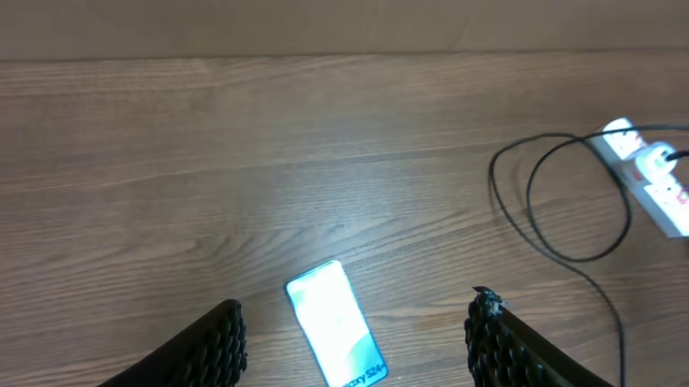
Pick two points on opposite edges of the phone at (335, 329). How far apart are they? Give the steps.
Real size ≈ 7.3 cm
Edge pixels: (309, 341), (363, 317)
Size in the image = √((363 − 309)² + (341 − 317)²) = 59 px
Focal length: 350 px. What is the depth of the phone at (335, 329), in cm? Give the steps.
Depth = focal length × real size / size in the image = 350 × 7.3 / 59 = 43.3 cm
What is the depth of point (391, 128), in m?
0.52
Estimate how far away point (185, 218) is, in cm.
44.1
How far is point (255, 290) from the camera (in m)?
0.44
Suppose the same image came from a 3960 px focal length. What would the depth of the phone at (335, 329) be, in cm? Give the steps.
Depth = focal length × real size / size in the image = 3960 × 7.3 / 59 = 490.0 cm
